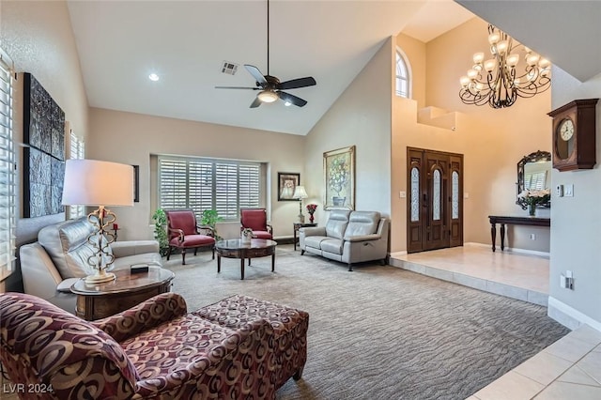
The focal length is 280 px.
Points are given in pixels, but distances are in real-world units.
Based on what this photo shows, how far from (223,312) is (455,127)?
6261 mm

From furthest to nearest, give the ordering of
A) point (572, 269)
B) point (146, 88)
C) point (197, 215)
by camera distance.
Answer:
point (197, 215)
point (146, 88)
point (572, 269)

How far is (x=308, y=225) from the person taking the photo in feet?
23.4

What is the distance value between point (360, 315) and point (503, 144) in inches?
211

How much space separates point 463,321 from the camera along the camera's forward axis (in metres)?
2.85

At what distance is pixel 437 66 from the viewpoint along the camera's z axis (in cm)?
685

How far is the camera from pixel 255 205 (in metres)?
7.60

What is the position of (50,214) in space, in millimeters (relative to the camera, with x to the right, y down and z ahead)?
(-2520, 147, 2869)

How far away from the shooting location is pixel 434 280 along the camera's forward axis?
4.30 m

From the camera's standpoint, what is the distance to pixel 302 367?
6.39 ft

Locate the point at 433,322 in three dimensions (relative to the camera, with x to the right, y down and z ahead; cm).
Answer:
(132, 121, 282)

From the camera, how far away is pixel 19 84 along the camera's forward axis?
227 centimetres

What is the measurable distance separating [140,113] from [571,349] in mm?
7317

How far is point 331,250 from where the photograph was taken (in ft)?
17.4

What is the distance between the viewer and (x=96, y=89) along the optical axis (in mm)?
5258

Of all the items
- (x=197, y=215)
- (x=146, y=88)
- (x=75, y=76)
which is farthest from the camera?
(x=197, y=215)

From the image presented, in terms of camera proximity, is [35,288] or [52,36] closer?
[35,288]

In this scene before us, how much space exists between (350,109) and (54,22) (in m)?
5.01

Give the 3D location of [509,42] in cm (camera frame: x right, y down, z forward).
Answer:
(312, -235, 425)

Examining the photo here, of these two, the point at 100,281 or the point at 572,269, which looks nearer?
the point at 100,281

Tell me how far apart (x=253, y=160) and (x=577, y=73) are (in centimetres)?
606

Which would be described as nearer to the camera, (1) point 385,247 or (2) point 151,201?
(1) point 385,247

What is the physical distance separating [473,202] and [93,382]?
735cm
